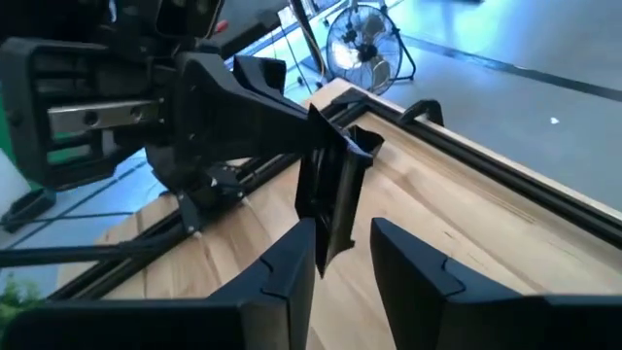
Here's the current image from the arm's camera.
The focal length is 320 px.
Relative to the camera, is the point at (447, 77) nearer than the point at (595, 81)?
No
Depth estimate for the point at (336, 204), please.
Maybe 0.14 meters.
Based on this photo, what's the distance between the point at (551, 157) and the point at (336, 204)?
The distance is about 1.66 meters.
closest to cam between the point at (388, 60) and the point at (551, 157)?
The point at (551, 157) is nearer.
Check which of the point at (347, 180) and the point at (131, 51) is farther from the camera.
I think the point at (131, 51).
